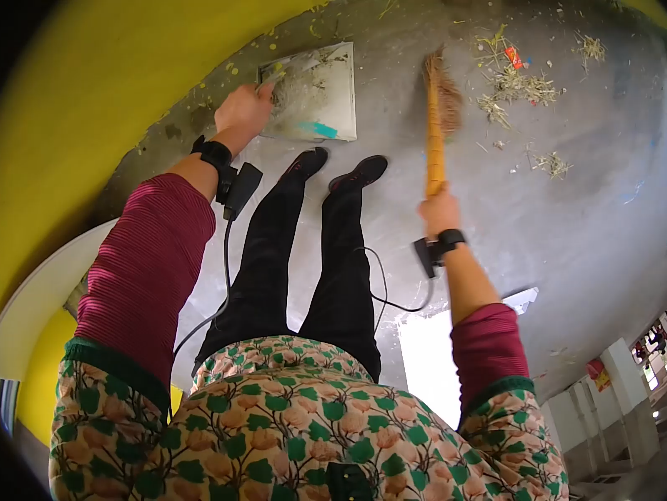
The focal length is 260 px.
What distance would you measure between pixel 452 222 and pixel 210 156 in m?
0.40

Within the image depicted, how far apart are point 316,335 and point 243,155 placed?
69.6 centimetres

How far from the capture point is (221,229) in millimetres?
1102

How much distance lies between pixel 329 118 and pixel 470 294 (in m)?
0.73

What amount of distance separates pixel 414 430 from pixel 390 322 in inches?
53.48

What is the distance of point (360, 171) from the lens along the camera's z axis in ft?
2.85

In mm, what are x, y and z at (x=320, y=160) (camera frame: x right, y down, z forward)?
(-49, -308, 841)

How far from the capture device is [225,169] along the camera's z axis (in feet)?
0.87

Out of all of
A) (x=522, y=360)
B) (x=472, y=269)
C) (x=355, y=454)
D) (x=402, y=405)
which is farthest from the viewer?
(x=472, y=269)

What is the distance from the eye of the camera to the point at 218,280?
1283mm

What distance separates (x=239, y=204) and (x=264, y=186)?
72.7 cm

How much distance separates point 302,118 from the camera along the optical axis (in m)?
0.78

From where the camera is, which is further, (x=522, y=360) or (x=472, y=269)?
(x=472, y=269)

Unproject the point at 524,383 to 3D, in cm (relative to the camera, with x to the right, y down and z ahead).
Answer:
(19.3, 13.8, 18.3)

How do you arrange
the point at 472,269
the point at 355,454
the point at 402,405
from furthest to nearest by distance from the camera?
the point at 472,269 → the point at 402,405 → the point at 355,454

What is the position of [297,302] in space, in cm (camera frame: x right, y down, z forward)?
(-18.0, 25.7, 125.6)

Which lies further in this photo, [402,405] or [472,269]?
[472,269]

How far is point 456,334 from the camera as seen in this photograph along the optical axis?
0.30 m

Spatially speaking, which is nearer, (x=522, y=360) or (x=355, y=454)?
(x=355, y=454)

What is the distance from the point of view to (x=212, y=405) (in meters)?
0.15

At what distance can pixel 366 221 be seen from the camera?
105.0 centimetres

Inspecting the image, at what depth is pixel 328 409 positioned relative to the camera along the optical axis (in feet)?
0.57

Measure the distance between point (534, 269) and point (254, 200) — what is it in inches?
60.03
